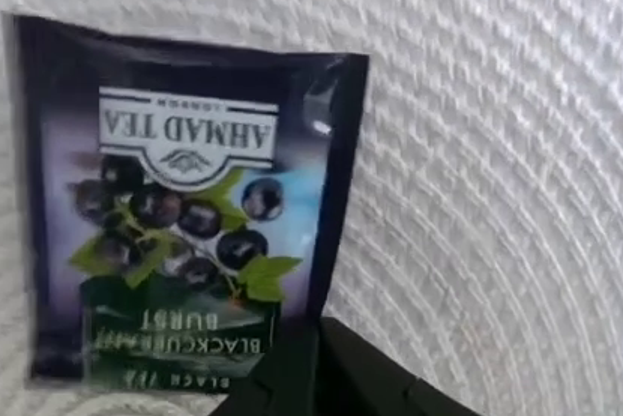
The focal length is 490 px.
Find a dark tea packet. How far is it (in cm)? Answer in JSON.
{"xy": [188, 143], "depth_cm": 9.2}
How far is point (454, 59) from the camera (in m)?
0.10
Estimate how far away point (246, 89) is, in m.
0.09
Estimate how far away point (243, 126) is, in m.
0.09
